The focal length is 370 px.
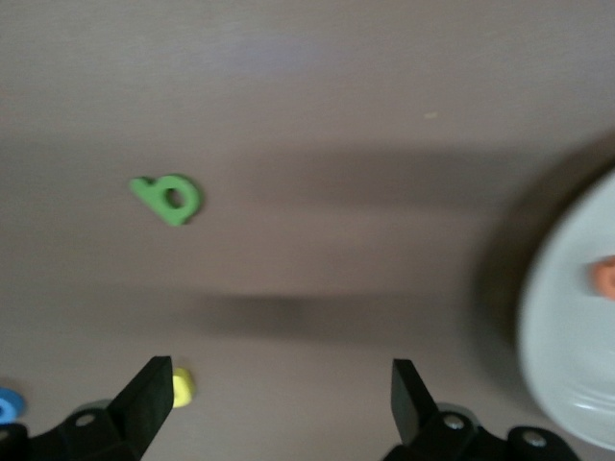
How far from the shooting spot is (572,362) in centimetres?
22.0

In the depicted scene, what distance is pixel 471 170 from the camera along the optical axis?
19.2cm

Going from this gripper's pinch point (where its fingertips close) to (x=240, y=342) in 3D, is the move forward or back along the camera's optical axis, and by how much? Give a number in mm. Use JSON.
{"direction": "forward", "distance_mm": 68}

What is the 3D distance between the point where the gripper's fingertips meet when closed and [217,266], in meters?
0.077

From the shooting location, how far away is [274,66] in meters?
0.179

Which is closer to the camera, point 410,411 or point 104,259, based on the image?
point 410,411

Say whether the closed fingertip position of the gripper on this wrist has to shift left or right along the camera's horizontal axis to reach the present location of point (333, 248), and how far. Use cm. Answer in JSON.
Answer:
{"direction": "right", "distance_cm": 2.4}

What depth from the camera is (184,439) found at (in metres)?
0.260

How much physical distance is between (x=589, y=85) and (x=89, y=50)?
0.242 metres

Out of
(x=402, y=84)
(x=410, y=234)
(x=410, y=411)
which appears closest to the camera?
(x=410, y=411)

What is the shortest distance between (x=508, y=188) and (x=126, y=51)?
0.204m

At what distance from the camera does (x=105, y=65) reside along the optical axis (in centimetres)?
18.0

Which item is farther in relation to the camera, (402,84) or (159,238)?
(159,238)

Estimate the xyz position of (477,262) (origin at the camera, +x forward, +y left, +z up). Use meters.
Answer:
(0.209, -0.094, -0.017)

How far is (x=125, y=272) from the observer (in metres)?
0.217

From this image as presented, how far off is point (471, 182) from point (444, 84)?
0.052 metres

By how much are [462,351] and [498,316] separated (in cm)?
3.1

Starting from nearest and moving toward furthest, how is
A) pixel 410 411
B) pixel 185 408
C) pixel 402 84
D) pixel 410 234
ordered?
pixel 410 411
pixel 402 84
pixel 410 234
pixel 185 408

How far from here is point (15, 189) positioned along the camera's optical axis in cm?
20.1

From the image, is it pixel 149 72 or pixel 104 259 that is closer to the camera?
pixel 149 72

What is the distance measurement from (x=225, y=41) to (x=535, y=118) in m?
0.156

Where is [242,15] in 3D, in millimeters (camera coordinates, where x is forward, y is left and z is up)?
(172, 31, 101)

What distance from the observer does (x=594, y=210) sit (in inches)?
7.32

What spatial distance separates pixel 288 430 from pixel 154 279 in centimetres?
13.9

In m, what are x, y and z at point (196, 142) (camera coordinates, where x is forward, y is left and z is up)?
(0.191, 0.058, 0.046)

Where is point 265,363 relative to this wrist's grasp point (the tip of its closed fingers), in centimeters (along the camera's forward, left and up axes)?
(7.3, 1.7, -2.4)

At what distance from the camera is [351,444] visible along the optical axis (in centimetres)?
25.8
